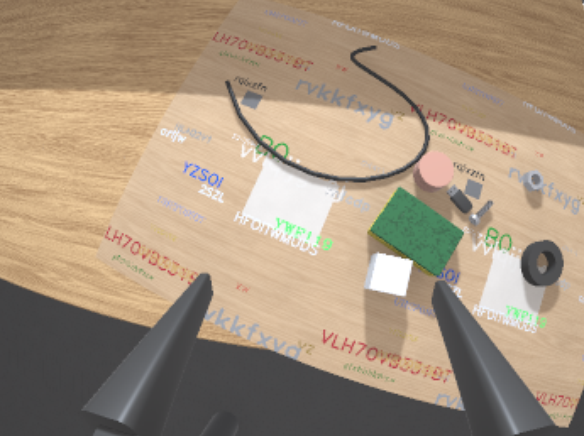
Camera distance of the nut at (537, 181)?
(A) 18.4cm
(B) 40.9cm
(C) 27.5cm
(B)
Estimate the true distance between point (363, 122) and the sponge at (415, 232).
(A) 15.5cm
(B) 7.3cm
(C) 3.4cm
(A)
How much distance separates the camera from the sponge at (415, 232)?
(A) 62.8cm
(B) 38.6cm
(B)
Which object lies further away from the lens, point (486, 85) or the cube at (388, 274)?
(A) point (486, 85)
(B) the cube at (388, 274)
(A)
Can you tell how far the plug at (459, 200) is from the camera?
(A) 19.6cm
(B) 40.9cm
(B)
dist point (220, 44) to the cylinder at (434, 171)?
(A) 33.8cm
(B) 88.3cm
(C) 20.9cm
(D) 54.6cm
(A)
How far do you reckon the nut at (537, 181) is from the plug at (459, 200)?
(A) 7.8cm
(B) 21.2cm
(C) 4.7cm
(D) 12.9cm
(D)
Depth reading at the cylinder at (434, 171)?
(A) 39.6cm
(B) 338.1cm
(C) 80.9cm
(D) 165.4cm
(A)
